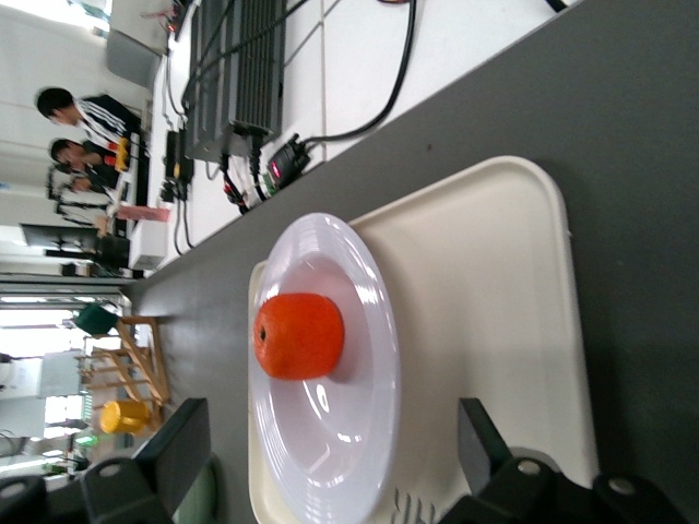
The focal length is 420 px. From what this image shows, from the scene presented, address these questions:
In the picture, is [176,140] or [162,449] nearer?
[162,449]

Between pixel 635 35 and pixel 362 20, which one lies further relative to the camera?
pixel 362 20

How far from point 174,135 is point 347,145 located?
0.70 metres

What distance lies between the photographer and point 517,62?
0.718ft

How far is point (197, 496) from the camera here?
56.9cm

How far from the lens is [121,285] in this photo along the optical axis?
136.2 cm

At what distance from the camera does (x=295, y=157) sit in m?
0.43

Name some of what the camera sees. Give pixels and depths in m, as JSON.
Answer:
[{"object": "orange", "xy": [298, 335], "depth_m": 0.298}, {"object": "plate", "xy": [328, 246], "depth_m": 0.310}]

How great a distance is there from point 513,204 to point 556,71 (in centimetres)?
6.5

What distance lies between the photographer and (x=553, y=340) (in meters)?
0.19

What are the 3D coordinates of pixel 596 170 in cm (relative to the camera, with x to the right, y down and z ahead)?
(10.6, -4.0, 18.2)

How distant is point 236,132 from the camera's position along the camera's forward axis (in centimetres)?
49.9

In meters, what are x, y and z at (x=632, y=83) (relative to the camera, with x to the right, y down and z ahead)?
(0.115, -0.074, 0.172)

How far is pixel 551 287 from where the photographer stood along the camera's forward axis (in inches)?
7.58

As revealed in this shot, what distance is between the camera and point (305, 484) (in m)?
0.32

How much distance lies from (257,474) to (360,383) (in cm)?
21.9

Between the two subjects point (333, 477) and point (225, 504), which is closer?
point (333, 477)

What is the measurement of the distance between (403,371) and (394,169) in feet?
0.46
